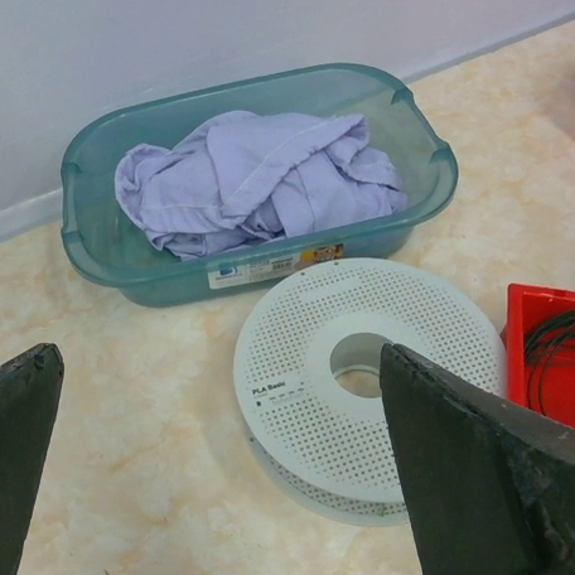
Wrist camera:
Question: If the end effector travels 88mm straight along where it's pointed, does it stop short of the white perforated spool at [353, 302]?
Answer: yes

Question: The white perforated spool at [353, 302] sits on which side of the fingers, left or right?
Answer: right

